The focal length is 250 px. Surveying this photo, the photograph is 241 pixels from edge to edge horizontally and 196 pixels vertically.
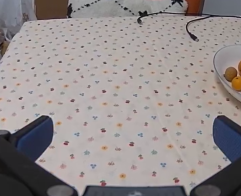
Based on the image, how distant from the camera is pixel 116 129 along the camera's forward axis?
356 millimetres

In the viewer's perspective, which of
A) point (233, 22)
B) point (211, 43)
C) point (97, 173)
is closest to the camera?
point (97, 173)

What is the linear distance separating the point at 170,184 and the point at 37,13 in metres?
1.670

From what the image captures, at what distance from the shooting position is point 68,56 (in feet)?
1.620

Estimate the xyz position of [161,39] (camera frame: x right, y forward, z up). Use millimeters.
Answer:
(96, 569, 135)

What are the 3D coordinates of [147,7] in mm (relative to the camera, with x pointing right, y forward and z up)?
(103, 913, 345)

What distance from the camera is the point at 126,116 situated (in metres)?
0.376

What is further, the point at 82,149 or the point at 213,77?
the point at 213,77

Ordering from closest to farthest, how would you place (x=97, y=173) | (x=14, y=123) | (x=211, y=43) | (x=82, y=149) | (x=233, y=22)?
1. (x=97, y=173)
2. (x=82, y=149)
3. (x=14, y=123)
4. (x=211, y=43)
5. (x=233, y=22)

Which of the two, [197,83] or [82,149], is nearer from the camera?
[82,149]

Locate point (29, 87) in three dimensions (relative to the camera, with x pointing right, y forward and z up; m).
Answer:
(-0.157, 0.415, 0.014)

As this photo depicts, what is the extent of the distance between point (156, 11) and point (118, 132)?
690 millimetres

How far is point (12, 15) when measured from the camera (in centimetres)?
148.2

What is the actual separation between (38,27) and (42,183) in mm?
587

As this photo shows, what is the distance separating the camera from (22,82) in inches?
16.61

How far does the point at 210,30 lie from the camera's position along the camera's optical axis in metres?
0.628

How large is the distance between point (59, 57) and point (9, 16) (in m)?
1.242

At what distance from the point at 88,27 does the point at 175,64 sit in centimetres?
24.4

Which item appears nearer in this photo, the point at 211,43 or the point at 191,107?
the point at 191,107

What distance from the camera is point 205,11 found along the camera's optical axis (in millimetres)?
1901

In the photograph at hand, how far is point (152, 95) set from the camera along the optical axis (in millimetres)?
416

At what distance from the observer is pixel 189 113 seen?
0.386 m

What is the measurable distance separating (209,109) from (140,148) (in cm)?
14.2
